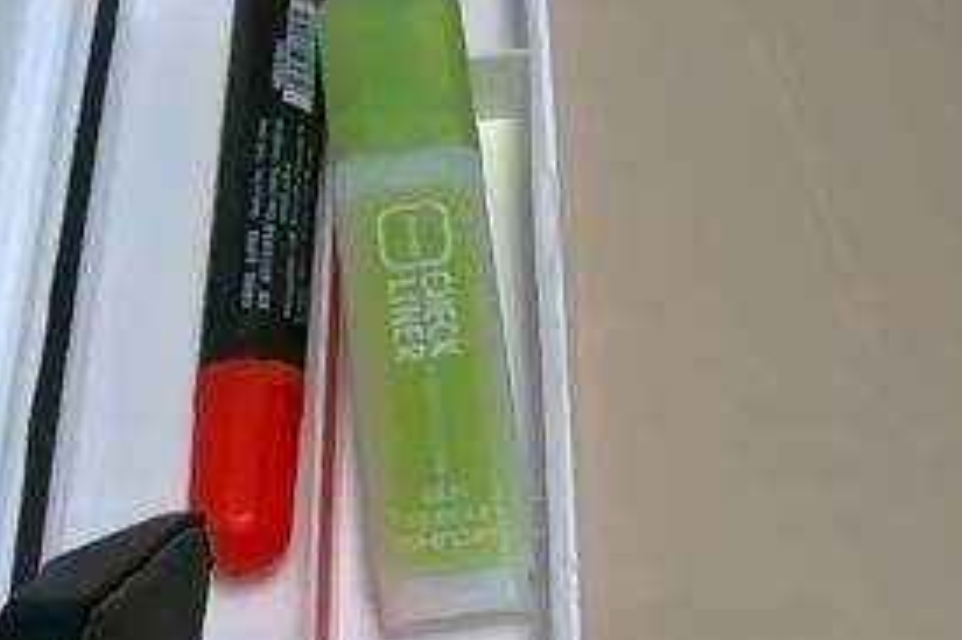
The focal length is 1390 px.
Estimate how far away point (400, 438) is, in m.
0.22
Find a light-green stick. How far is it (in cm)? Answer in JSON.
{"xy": [418, 295], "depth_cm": 22.6}
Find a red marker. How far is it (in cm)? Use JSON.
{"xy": [257, 316], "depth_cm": 22.8}
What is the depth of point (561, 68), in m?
0.27
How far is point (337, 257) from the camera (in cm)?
23.2
